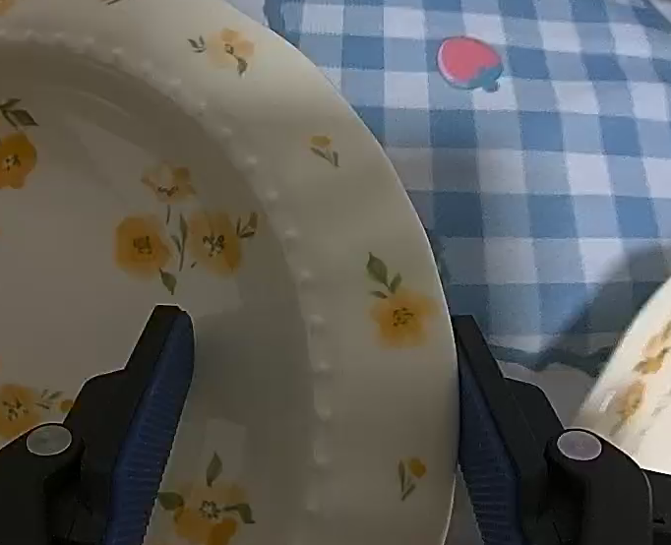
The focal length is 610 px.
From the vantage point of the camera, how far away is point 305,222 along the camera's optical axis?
0.111 m

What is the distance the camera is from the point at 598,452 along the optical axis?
0.078 m

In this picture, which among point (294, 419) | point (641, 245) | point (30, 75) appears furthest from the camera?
point (641, 245)

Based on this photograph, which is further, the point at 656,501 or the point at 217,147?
the point at 217,147

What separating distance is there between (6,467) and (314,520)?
4.9cm

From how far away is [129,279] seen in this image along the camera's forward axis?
0.432ft

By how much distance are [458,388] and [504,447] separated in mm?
20

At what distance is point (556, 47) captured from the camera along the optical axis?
0.197 metres

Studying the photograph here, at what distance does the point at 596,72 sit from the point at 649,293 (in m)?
0.081

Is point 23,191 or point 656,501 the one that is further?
point 23,191

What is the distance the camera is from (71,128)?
0.132 metres

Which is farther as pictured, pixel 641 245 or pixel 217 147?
pixel 641 245

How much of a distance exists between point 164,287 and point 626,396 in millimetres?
101

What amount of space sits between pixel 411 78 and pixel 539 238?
2.64 inches

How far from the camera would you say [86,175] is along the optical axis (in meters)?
0.134

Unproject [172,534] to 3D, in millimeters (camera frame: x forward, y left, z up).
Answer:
(112, 32, -54)

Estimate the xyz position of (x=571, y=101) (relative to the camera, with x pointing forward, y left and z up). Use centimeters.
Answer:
(18.8, -8.0, 5.5)

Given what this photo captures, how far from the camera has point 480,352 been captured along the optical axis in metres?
0.104

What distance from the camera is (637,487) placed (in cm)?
7.1

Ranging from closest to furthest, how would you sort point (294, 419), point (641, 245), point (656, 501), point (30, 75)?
1. point (656, 501)
2. point (294, 419)
3. point (30, 75)
4. point (641, 245)

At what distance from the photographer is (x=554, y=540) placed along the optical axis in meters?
0.070

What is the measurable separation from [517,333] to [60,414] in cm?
11.8

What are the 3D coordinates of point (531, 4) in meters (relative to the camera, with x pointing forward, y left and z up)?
(0.204, -0.075, 0.098)
